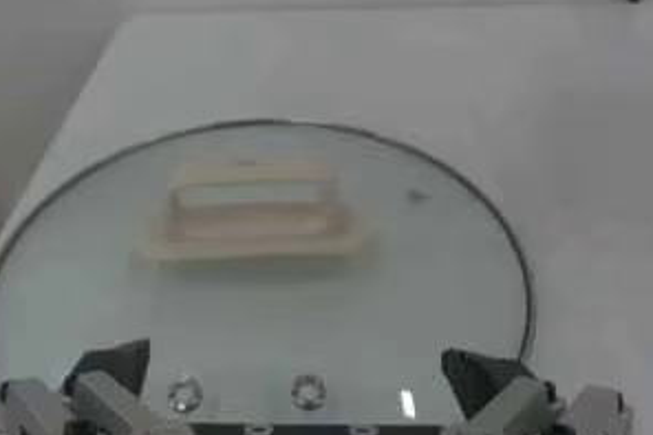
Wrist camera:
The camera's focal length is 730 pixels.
Operator: The white handle — how long is it? I need it in cm. Leave out the unit.
Robot: 9.3
Operator: The white handle less wide than 3 cm? True or false?
Robot: False
Operator: From where this photo was taken, how far away is the white handle? I need it in cm. Leave out the unit.
Robot: 36.2
